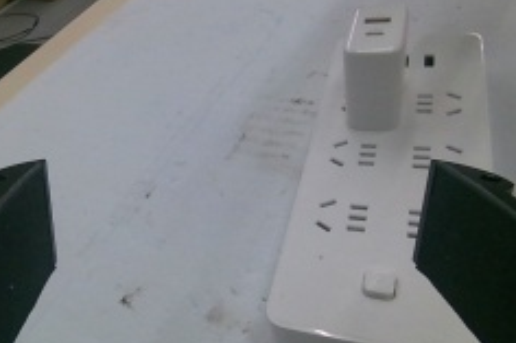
What's the camera depth reading for the white plug adapter seen at (374, 49)?
1. 48.9 cm
2. 234.4 cm
3. 107.1 cm
4. 22.4 cm
4. 22.4 cm
The white plug adapter seen at (374, 49): how long?
1. 6.2 cm
2. 23.9 cm
3. 9.7 cm
4. 15.2 cm
1. 6.2 cm
narrower than 4 cm, the white plug adapter seen at (374, 49)?
1. No
2. Yes
2. Yes
